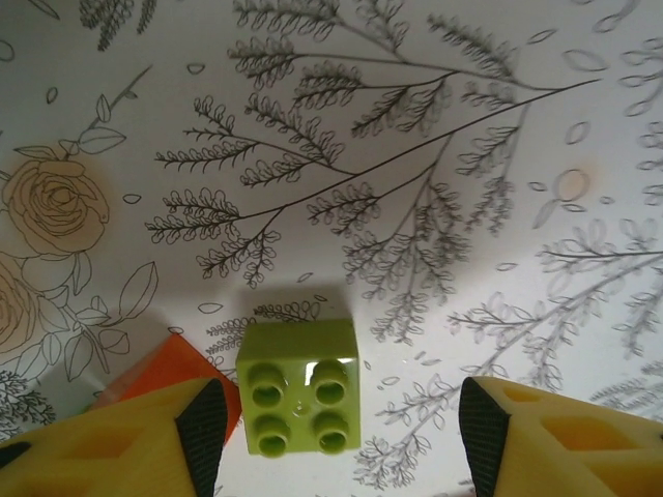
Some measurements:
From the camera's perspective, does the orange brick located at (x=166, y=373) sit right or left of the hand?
left

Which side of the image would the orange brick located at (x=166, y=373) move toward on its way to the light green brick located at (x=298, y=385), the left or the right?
right

